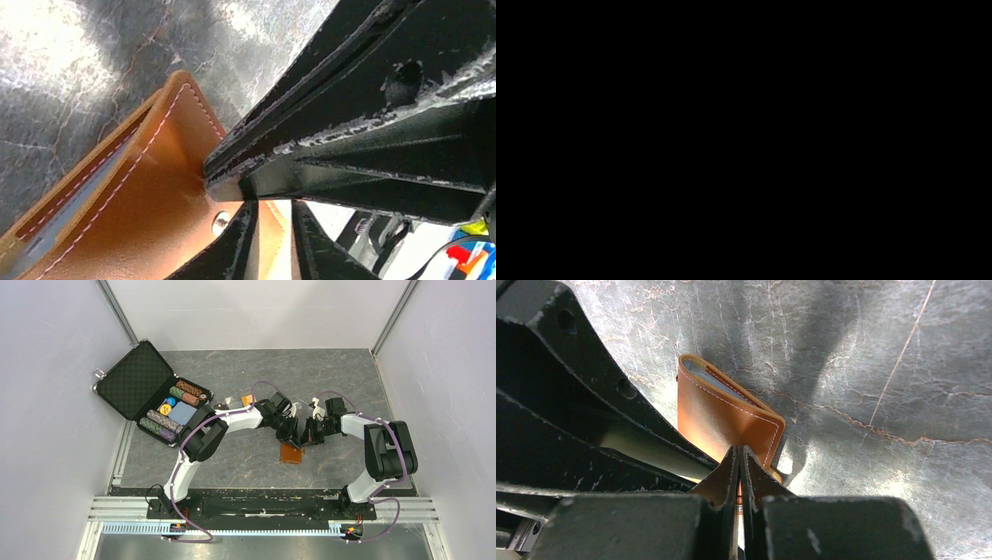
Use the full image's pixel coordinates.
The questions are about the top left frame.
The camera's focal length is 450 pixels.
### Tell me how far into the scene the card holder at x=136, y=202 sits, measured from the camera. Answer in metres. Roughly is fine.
The depth is 0.12 m.

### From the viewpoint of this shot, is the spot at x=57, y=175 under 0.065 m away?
No

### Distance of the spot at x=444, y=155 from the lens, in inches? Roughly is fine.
Maybe 4 in.

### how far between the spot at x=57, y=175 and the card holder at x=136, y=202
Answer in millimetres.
roughly 21 mm

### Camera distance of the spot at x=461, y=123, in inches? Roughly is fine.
About 4 in from the camera.

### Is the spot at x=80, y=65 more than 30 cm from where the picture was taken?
No

